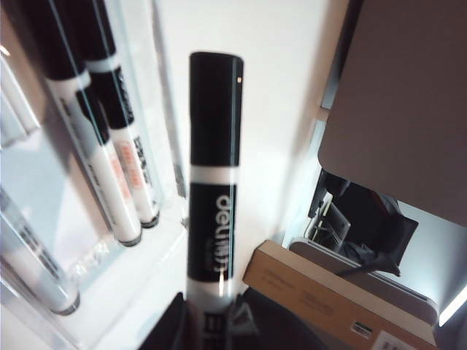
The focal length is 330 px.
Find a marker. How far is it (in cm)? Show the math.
Pixel: (68, 79)
Edge pixels: (67, 126), (102, 113)
Size in pixels = √((102 − 67)² + (126 − 113)²) = 37 px
Actual size ≈ 1.4 cm
Distance = focal length × actual size ÷ size in pixels = 330 × 1.4 ÷ 37 = 12.5 cm
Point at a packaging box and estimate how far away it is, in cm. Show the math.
Pixel: (336, 306)
Edge pixels: (327, 334), (353, 285)
Size in pixels = √((353 − 327)² + (334 − 285)²) = 55 px
Actual size ≈ 8.8 cm
Distance = focal length × actual size ÷ size in pixels = 330 × 8.8 ÷ 55 = 52.8 cm
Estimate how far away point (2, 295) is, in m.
0.145
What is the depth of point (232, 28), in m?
0.233
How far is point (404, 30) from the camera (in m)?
0.440
